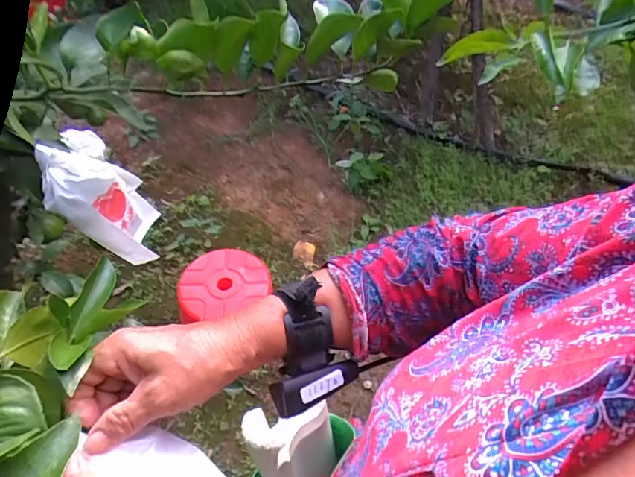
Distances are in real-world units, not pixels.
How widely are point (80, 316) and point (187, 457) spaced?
0.133 meters

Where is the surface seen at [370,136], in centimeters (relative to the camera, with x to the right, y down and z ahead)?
(22.7, -43.9, 187.2)

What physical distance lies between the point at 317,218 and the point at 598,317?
1.470 metres

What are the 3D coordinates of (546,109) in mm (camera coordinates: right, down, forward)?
(930, -521, 1771)

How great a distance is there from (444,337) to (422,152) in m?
1.596

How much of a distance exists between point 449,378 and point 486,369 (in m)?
0.027

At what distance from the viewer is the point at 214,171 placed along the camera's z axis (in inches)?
70.26

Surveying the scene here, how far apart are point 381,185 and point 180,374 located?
1.502 metres

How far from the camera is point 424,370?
27.9cm

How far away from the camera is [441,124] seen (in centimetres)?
191.0

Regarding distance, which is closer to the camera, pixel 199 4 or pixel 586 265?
pixel 586 265

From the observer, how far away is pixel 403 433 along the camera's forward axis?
0.244 metres

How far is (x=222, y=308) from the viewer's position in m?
1.121

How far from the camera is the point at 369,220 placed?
5.493 feet

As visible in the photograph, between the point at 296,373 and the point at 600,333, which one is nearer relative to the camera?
the point at 600,333

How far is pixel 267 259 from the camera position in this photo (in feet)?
5.075

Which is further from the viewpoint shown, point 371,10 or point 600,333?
point 371,10

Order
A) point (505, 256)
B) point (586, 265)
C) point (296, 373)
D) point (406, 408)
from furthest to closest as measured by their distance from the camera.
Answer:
point (296, 373)
point (505, 256)
point (406, 408)
point (586, 265)

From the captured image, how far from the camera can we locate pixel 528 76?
1940 mm

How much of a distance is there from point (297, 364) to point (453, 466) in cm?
17.6

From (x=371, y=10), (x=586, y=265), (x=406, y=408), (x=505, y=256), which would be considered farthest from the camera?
(x=371, y=10)

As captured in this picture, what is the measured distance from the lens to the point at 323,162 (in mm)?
1842

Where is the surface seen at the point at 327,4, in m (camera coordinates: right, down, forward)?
(0.010, -0.218, 0.407)
